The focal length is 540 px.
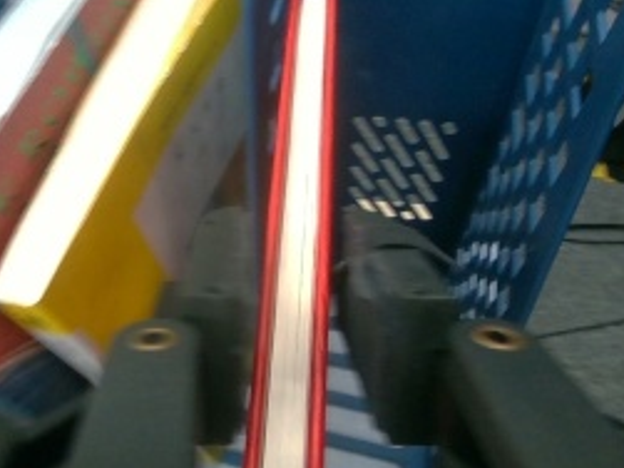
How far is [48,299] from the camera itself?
12.5cm

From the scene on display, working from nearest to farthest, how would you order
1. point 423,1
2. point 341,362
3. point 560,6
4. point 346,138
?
point 560,6 < point 423,1 < point 346,138 < point 341,362

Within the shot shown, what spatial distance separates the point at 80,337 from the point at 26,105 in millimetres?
64

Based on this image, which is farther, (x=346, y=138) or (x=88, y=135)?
(x=346, y=138)

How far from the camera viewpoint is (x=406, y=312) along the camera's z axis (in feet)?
0.24

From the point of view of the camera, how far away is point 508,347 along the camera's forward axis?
0.07 metres

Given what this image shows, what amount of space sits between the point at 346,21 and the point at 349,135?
69 millimetres

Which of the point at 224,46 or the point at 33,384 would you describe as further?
the point at 224,46

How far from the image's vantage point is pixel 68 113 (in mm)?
149

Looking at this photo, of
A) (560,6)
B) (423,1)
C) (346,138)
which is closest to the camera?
(560,6)

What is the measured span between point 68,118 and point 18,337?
64 millimetres

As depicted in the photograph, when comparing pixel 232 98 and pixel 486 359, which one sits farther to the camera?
pixel 232 98

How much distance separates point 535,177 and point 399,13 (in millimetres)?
85

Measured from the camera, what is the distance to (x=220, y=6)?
0.603 feet

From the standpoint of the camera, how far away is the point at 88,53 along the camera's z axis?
155mm

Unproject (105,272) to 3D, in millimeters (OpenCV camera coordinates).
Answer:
(-59, 11, 148)

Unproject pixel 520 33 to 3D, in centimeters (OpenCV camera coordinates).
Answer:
(7.8, -7.6, 21.2)

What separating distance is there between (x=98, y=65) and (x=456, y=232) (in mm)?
230

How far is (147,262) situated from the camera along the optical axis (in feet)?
0.56

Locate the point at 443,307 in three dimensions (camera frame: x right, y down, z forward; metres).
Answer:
(0.017, 0.010, 0.074)

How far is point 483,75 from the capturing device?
0.764 feet

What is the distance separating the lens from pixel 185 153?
0.602 feet

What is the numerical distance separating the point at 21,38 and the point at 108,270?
0.07 m
